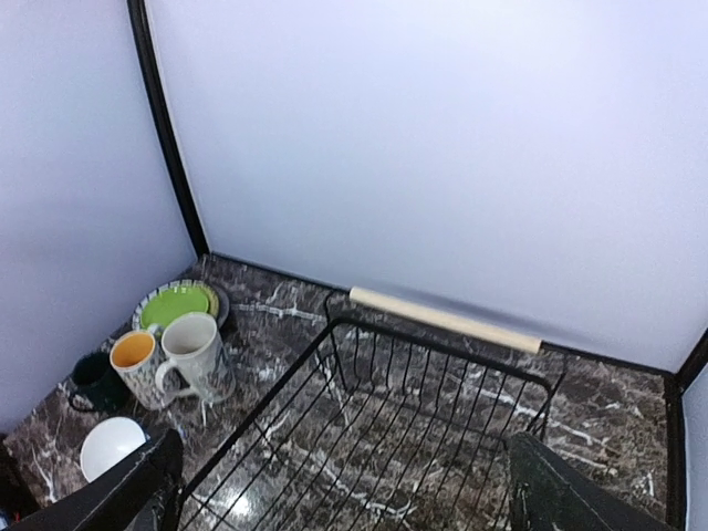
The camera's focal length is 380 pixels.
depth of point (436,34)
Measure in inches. 17.6 inches
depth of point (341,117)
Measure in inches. 23.6 inches
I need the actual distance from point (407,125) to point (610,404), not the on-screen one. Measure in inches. 22.5 inches
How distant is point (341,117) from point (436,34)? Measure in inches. 8.5 inches
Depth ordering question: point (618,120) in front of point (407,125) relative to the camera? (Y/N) Y
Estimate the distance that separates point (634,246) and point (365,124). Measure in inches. 18.7 inches
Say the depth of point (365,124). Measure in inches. 23.1 inches
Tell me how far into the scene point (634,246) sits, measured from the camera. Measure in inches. 18.5 inches
